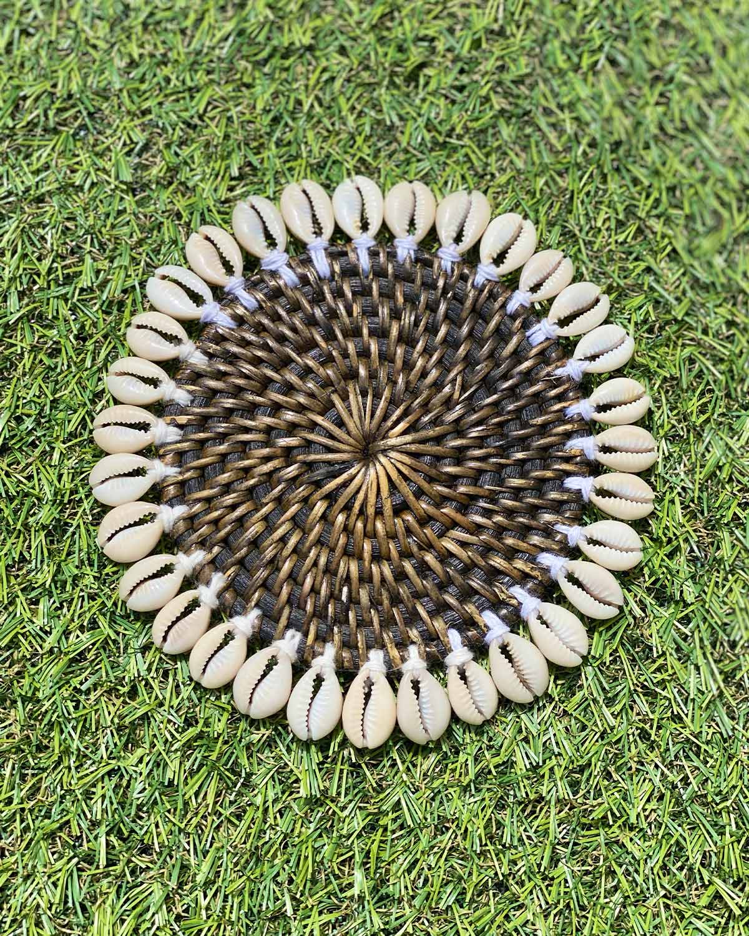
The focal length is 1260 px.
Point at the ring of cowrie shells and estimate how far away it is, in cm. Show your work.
Location: (376, 460)
Opposite edges: (291, 185), (445, 727)
Apparent size = √((445 − 291)² + (727 − 185)²) = 563 px
Actual size ≈ 14.6 cm
Distance = focal length × actual size / apparent size = 1260 × 14.6 / 563 = 32.7 cm
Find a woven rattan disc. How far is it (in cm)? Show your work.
Location: (372, 456)
Opposite edges: (174, 527), (578, 392)
Apparent size = √((578 − 174)² + (527 − 392)²) = 426 px
Actual size ≈ 11.0 cm
Distance = focal length × actual size / apparent size = 1260 × 11.0 / 426 = 32.5 cm
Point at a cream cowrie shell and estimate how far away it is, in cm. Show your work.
Location: (131, 430)
Opposite edges: (93, 428), (181, 432)
Apparent size = √((181 − 93)² + (432 − 428)²) = 88 px
Actual size ≈ 2.3 cm
Distance = focal length × actual size / apparent size = 1260 × 2.3 / 88 = 32.9 cm
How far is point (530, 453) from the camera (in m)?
0.327
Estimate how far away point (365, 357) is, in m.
0.332
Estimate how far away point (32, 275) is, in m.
0.353
